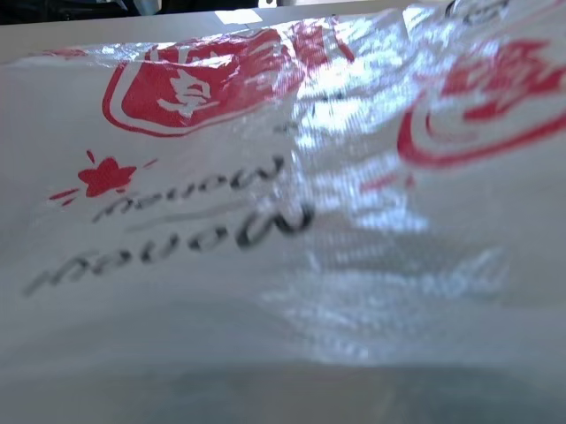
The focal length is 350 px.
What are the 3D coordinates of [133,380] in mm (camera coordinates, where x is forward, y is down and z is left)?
(174, 85, 73)

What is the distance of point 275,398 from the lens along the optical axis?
0.162 metres

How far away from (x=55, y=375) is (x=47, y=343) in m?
0.019

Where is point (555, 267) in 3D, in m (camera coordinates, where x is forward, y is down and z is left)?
(0.179, 0.029, -0.146)

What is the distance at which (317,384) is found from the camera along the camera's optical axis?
16.3cm

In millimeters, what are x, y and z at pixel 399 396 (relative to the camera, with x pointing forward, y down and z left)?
(160, 86, -57)

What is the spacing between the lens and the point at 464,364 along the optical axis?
0.165 m

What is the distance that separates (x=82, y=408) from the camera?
16.4 cm

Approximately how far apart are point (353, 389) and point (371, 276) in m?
0.062

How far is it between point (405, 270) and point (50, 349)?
0.198 metres

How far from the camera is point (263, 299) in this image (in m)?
0.195

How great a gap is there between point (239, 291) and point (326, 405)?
75 millimetres

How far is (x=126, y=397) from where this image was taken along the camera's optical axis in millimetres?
168

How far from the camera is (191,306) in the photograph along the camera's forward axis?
7.72 inches

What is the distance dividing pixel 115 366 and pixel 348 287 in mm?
131

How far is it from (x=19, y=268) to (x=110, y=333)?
0.244 ft

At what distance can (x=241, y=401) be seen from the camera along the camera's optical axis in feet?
0.534

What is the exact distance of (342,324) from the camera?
7.19 inches
